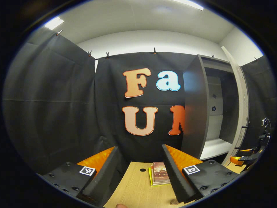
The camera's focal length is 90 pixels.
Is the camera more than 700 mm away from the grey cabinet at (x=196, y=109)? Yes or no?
No.
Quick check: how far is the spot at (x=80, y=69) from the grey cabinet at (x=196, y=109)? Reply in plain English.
Roughly 1006 mm in a straight line.
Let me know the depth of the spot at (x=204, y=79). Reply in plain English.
I'd estimate 356 mm.
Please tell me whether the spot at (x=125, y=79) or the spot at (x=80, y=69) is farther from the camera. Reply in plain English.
the spot at (x=125, y=79)
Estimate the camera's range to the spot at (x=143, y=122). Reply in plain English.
Looks like 858 mm.
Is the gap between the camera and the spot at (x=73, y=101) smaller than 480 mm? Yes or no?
No.
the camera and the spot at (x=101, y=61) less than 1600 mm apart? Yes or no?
Yes.
